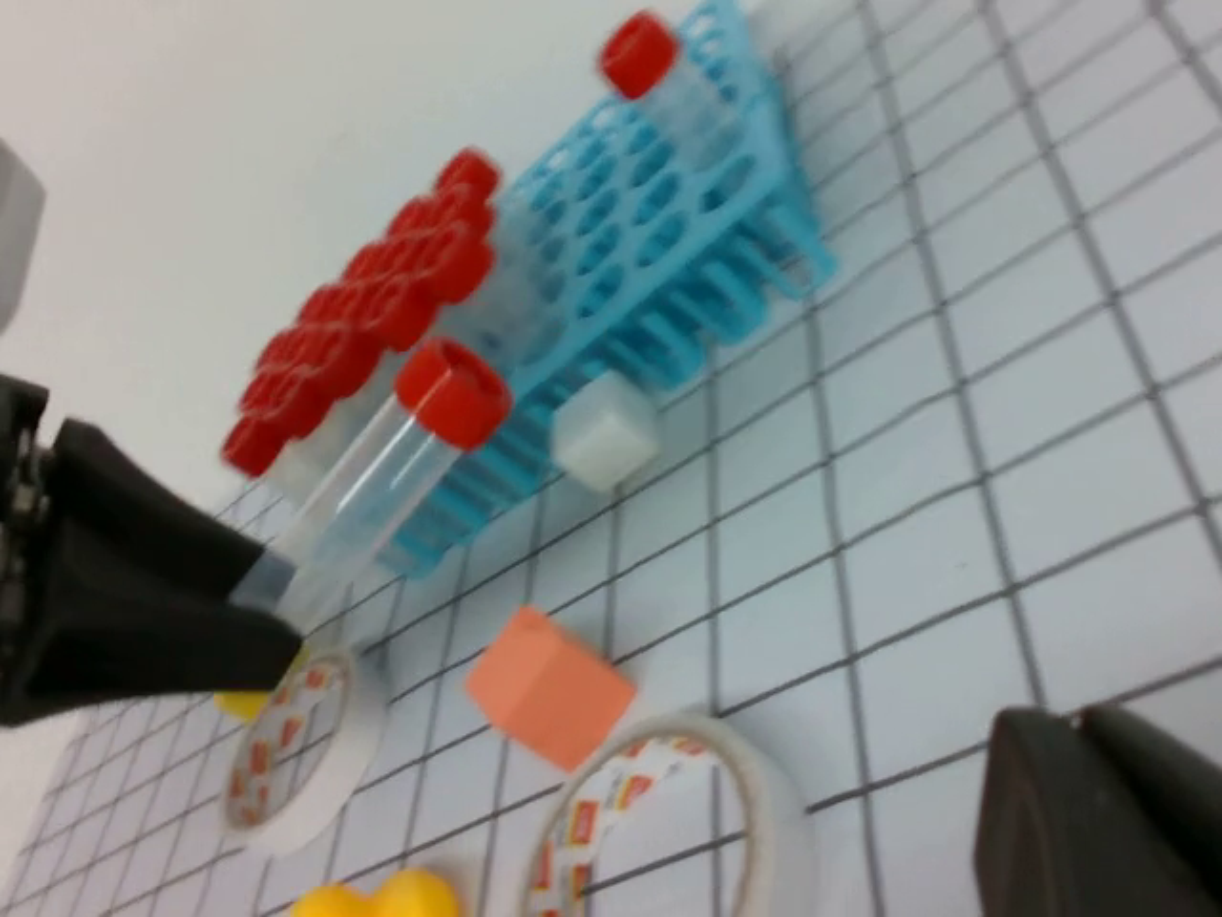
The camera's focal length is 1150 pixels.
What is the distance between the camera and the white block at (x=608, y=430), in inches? around 16.9 inches
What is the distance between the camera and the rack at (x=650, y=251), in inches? around 17.3 inches
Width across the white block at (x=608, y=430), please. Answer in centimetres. around 4.5 centimetres
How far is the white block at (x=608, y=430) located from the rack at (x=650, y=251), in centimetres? around 7.1 centimetres
